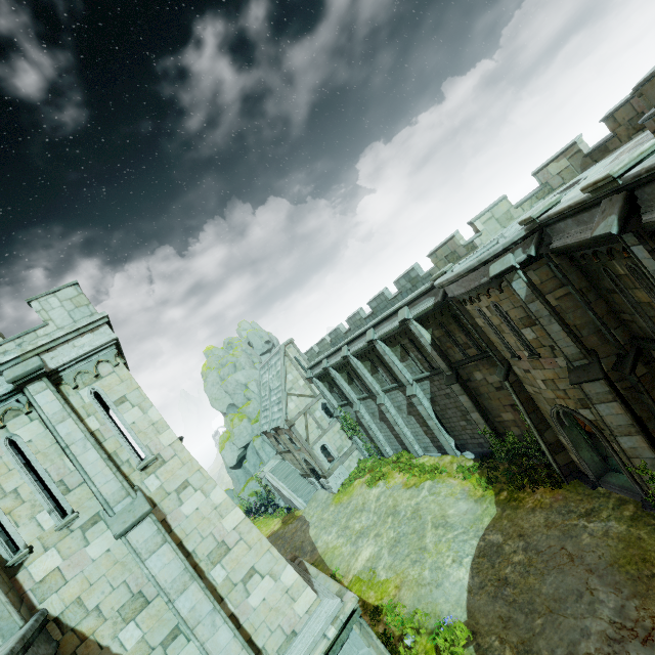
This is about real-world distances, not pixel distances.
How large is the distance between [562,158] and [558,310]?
391 inches

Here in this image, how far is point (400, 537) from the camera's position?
1764 cm

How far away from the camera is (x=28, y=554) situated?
7273 mm

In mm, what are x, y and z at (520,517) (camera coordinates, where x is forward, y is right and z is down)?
(14336, 8445, 8310)

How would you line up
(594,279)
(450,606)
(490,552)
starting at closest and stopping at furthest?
(594,279) < (450,606) < (490,552)

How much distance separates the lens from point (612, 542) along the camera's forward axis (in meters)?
11.1

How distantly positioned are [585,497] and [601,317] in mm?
8303

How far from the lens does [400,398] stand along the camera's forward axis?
2359cm

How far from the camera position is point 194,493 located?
8969 millimetres

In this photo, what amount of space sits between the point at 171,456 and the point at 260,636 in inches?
198

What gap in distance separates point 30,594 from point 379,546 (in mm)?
15858

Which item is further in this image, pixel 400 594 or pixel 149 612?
pixel 400 594

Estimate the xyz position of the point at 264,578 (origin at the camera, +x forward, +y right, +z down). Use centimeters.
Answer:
(877, -168, 672)

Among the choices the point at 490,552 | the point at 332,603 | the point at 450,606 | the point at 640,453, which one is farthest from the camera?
the point at 490,552

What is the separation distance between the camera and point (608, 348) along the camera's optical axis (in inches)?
404

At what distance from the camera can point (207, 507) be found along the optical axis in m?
8.95

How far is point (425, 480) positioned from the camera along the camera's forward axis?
818 inches

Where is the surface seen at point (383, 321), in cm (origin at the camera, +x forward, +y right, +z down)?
(2083, 355, -36)

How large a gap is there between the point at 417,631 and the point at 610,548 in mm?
7656

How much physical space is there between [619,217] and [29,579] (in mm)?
14364

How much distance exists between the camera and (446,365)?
1853 cm

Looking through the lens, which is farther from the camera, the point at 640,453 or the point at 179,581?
the point at 640,453

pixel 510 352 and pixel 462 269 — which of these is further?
pixel 510 352
